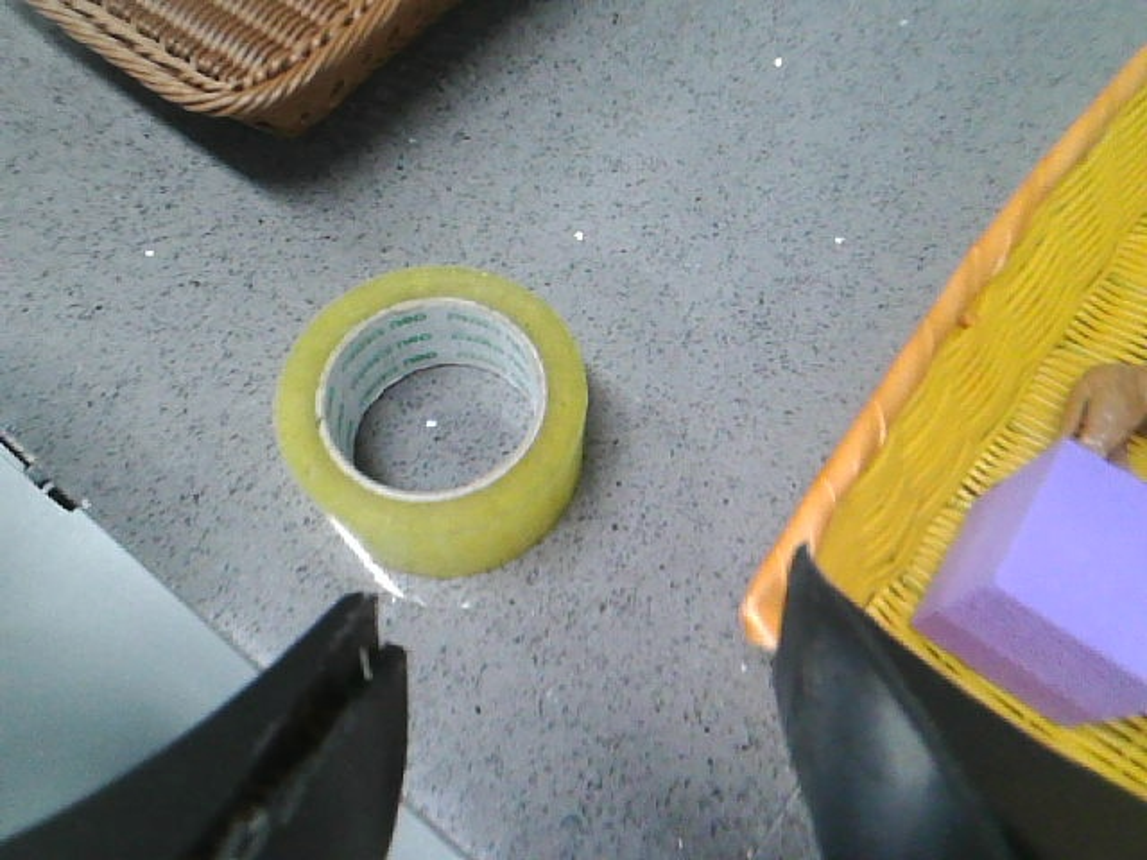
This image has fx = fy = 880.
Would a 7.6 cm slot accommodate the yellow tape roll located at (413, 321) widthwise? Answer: nope
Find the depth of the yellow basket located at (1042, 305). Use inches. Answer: about 14 in
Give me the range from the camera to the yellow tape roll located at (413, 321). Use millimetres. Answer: about 341 mm
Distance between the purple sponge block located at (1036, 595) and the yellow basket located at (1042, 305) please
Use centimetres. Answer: about 15 cm
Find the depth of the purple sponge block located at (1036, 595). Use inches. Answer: about 10 in
